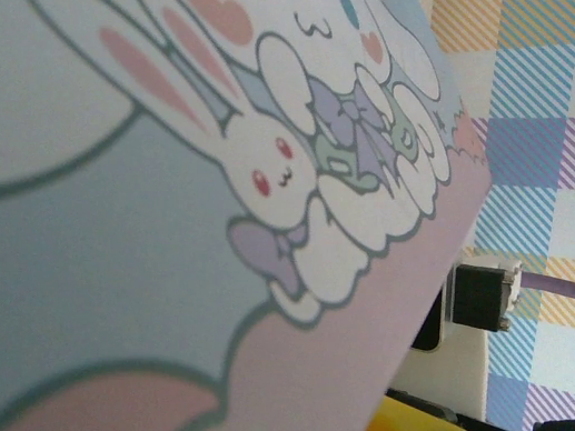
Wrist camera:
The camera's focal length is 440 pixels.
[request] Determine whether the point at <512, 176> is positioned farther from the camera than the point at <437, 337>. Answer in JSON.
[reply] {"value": true}
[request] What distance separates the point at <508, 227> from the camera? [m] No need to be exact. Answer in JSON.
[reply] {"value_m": 0.60}
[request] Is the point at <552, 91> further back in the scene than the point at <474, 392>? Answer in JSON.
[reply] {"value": true}
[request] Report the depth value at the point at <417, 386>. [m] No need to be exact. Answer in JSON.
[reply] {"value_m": 0.18}
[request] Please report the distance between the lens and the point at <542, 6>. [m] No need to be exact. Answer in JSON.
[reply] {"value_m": 0.57}
